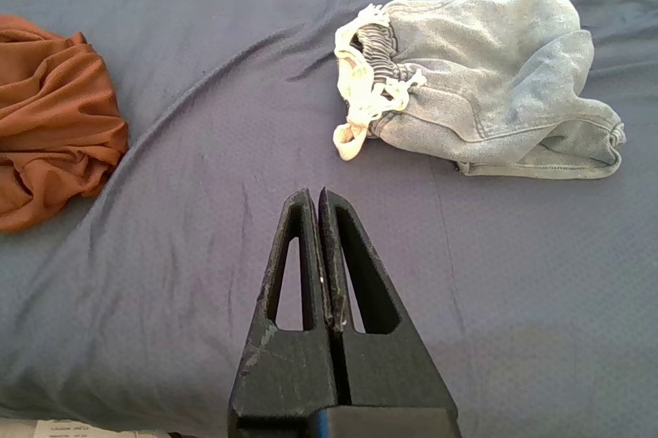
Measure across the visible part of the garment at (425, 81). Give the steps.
Physical size ≈ 19.9 cm
Edges: (338, 81), (585, 81)
Size in the image = 585 − 338 = 247 px
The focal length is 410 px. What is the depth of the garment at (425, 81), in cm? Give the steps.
Depth = focal length × physical size ÷ size in the image = 410 × 19.9 ÷ 247 = 33.0 cm
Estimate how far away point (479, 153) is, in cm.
34.4
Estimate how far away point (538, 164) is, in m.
0.347
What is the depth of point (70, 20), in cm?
57.6
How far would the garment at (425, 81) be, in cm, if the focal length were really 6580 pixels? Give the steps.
Depth = focal length × physical size ÷ size in the image = 6580 × 19.9 ÷ 247 = 530.1 cm
